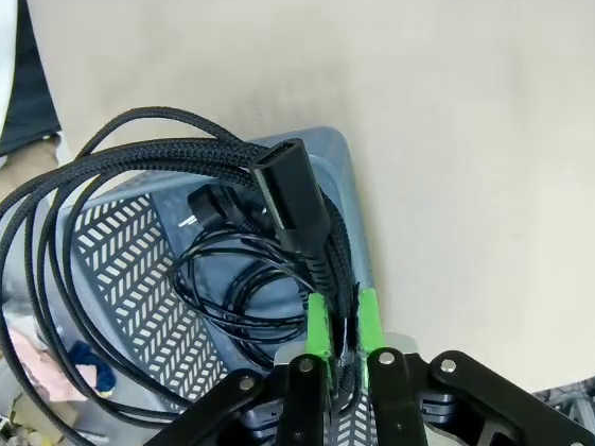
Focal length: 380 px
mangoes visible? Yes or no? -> no
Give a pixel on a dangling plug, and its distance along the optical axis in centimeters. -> 285,193, 11.0 centimetres
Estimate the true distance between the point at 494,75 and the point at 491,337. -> 27.3 centimetres
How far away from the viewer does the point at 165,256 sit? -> 38.7 centimetres
